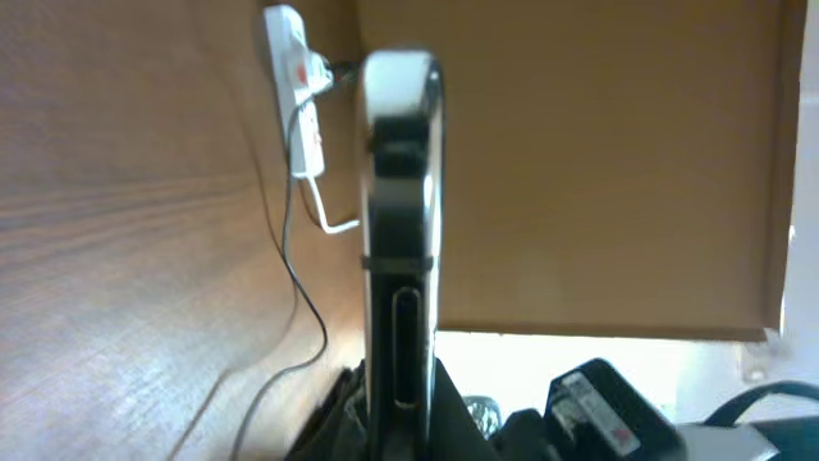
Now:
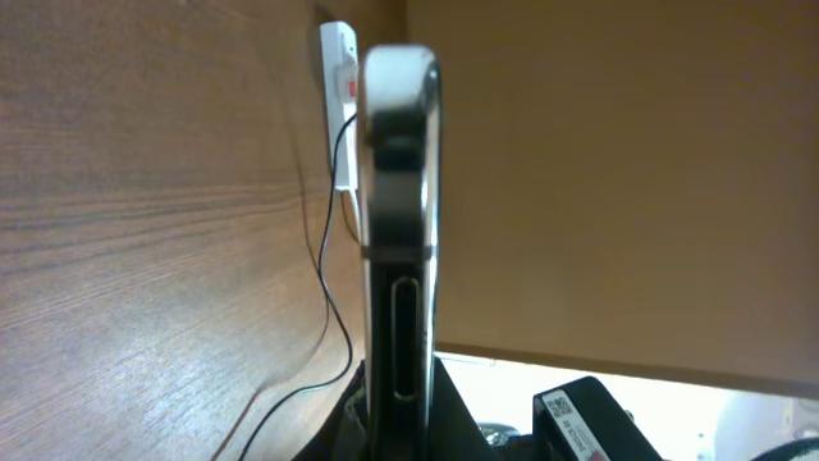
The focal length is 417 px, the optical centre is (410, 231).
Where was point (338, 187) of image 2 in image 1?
[295, 174]
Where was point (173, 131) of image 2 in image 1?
[114, 127]
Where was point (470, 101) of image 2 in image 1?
hidden
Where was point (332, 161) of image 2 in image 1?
[286, 148]
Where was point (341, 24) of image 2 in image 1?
[285, 9]
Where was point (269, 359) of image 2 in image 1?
[238, 348]
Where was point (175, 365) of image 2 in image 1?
[139, 361]
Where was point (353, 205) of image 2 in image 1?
[313, 192]
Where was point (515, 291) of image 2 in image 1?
[481, 265]
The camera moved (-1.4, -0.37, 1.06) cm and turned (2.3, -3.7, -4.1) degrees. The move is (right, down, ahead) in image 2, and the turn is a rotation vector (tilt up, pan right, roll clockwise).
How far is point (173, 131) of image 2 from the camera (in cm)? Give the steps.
In image 1: (114, 127)
Lens distortion: small
Without the rotation = (114, 127) rotated by (-2.3, 3.7, 4.1) degrees = (162, 130)
Disparity in x = 162 - 173 = -11 px
Pixels from centre = 162 - 410 = -248 px
Depth = (focal length · move right - pixels from centre · move ahead) / disparity = (417 · (-1.4) - (-248) · 1.06) / (-11) = (-583.8 - (-262.88)) / (-11) = -320.92 / (-11) = 29.2 cm
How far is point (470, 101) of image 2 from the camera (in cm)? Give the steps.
In image 1: hidden, so can't triangulate
Depth by eye ≈ 83.8 cm
